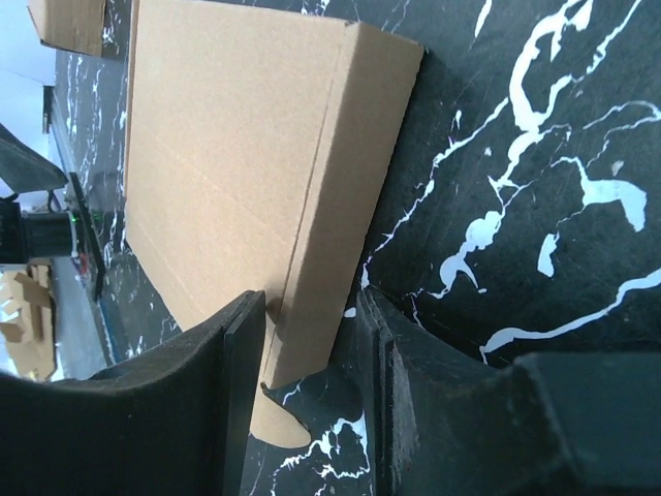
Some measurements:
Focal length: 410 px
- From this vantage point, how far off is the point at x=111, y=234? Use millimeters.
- 451 mm
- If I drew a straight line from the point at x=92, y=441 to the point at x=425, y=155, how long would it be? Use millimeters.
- 117 mm
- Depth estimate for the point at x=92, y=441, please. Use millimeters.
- 46 mm
